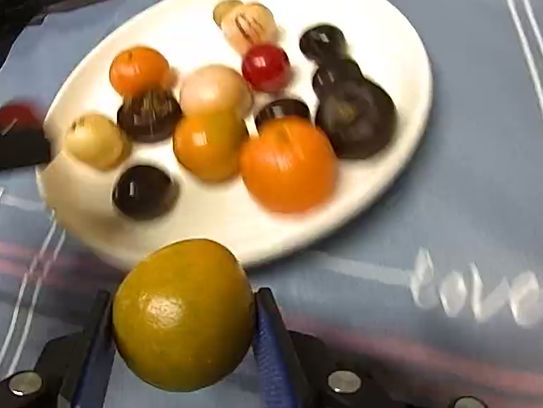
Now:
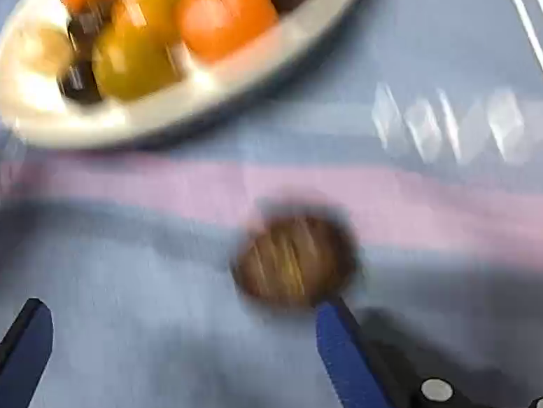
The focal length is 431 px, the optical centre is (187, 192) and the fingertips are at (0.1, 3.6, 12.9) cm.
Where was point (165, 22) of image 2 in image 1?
[222, 140]
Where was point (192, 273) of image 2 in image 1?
[233, 395]
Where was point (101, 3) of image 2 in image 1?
[154, 94]
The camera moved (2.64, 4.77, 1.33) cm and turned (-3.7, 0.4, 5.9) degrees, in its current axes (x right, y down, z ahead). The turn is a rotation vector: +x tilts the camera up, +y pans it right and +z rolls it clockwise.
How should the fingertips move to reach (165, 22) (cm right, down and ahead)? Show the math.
Match in image 1: (222, 140)
Lens distortion: too large to triangulate
Estimated depth ≈ 20.8 cm
Right of the camera ≈ -1.1 cm
Down from the camera ≈ -8.7 cm
Offset = (right, down, depth) − fingertips = (-1.1, -8.7, 20.8) − (0.1, 3.6, 12.9) = (-1.2, -12.3, 7.9) cm
Between the fingers? no
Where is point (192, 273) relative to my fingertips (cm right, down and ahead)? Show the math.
Match in image 1: (233, 395)
Lens distortion: too large to triangulate
Estimated depth ≈ 17.1 cm
Right of the camera = (x − centre x) × depth ÷ focal length = (192 − 187) × 17.1 ÷ 431 = 0.2 cm
Down from the camera = (y − centre y) × depth ÷ focal length = (273 − 192) × 17.1 ÷ 431 = 3.2 cm
Offset = (right, down, depth) − fingertips = (0.2, 3.2, 17.1) − (0.1, 3.6, 12.9) = (0.1, -0.4, 4.2) cm
Between the fingers? no
